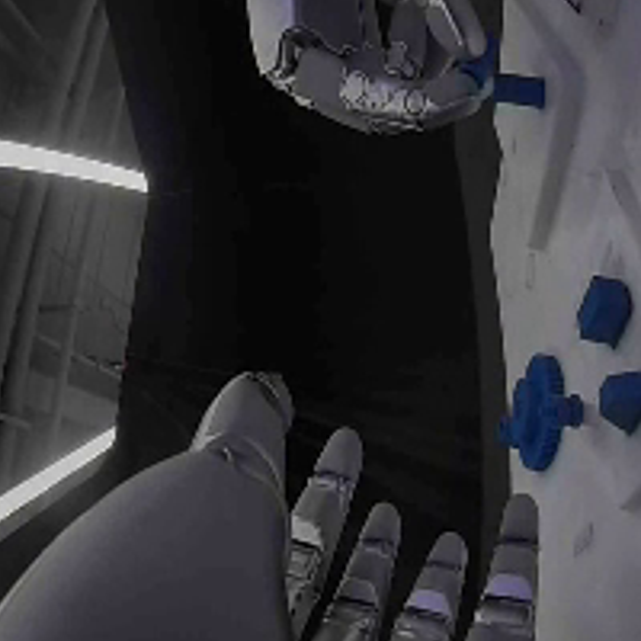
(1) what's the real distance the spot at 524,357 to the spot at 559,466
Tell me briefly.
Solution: My estimate is 10.6 cm.
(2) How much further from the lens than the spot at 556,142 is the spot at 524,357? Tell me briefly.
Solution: by 8.1 cm
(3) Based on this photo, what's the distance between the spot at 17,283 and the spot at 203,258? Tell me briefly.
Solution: 125.7 cm
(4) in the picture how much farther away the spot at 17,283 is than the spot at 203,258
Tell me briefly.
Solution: About 45.4 cm further away.
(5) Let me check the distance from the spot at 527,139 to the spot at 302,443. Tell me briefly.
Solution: The distance is about 91.1 cm.
